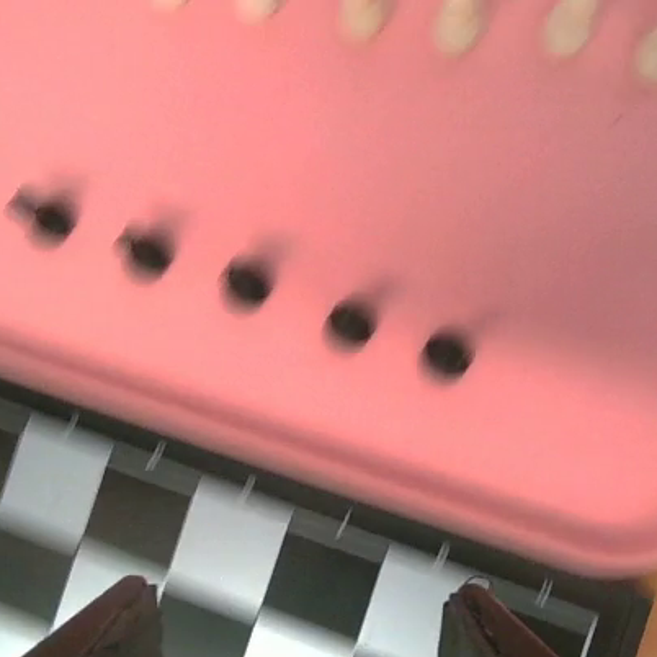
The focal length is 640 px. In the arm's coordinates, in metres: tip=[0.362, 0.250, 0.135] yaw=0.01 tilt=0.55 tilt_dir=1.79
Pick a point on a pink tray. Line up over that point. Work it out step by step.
Pink tray: pixel (598, 224)
Going straight down, the gripper lands at: (352, 528)
Offset right in the image ≈ 0.080 m
Offset up in the image ≈ 0.098 m
Image right, in the arm's axes = (cos(yaw), sin(yaw)) = (cos(0.01), sin(0.01)) = (1.000, 0.010)
Image up, in the arm's axes = (-sin(yaw), cos(yaw)) = (-0.010, 1.000)
Move = offset right × image right + offset up × image up = 0.080 × (1.000, 0.010) + 0.098 × (-0.010, 1.000) = (0.079, 0.099) m
Goal = tip + move = (0.362, 0.250) + (0.079, 0.099) = (0.441, 0.349) m
Length of the move = √(0.079² + 0.099²) = 0.127 m
Lined up before moving (within 0.02 m)? 0.127 ≥ 0.02, so no
